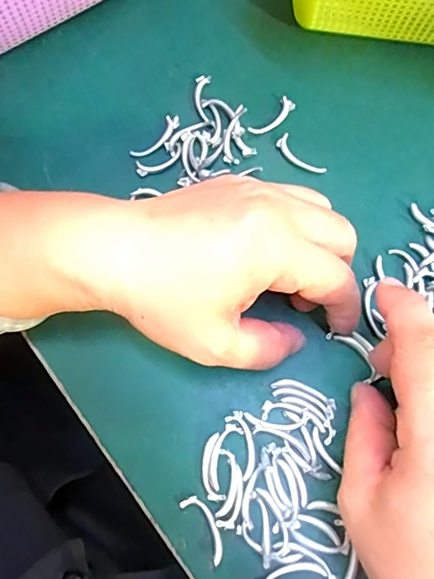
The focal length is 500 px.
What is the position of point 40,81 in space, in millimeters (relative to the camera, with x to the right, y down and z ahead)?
(-101, -119, 286)

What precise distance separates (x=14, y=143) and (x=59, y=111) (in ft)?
0.102

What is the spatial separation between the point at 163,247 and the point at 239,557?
141 millimetres

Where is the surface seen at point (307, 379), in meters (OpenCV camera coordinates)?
(0.044, 0.044, 0.242)

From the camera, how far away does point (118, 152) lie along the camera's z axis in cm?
27.6

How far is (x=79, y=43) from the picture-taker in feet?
0.968

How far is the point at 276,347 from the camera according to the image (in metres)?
0.220

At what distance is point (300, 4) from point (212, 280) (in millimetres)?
182

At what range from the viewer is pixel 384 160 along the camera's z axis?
276mm

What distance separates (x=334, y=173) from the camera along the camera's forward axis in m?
0.273

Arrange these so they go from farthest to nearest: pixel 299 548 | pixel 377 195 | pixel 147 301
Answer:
pixel 377 195, pixel 299 548, pixel 147 301

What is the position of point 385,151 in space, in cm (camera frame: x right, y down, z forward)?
(9.4, -7.7, 27.7)

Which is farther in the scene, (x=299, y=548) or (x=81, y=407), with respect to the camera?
(x=81, y=407)

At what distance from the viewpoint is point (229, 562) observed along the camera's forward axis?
0.219 metres

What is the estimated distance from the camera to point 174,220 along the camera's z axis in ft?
0.659

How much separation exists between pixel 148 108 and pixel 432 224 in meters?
0.167

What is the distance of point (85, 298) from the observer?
0.673 ft

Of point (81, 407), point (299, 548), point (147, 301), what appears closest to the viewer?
point (147, 301)

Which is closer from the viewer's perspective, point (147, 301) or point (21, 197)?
point (147, 301)

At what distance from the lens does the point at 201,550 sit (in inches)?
8.69

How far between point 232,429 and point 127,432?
5.0 cm

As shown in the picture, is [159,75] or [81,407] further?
[159,75]

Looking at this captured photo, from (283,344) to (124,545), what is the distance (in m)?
0.152
